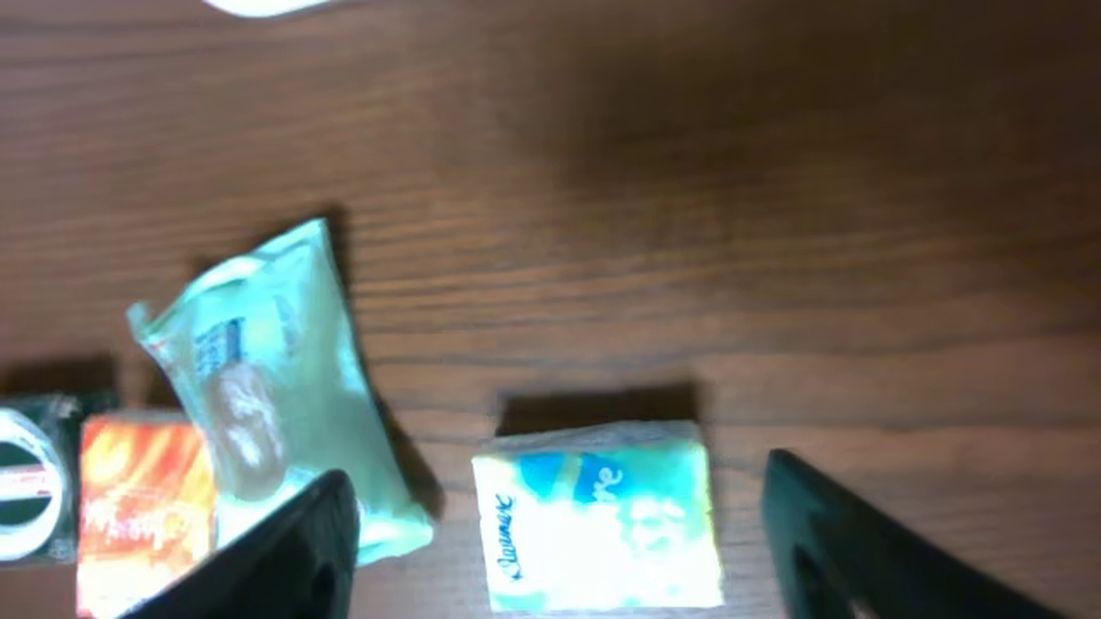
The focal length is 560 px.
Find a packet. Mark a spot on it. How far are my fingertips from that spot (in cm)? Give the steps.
Where the fingertips would meet: pixel (544, 511), depth: about 9.5 cm
Packet: pixel (594, 496), depth: about 16.6 cm
Forward = object depth - fingertip depth = 16.6 - 9.5 = 7.1 cm
Right of the fingertips: about 1.5 cm
Down from the fingertips: about 2.1 cm
Total distance = sqrt(forward^2 + right^2 + down^2) = sqrt(7.1^2 + 1.5^2 + 2.1^2) = 7.6 cm
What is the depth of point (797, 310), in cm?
18.6
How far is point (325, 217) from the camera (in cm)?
21.4
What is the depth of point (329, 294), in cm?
20.1
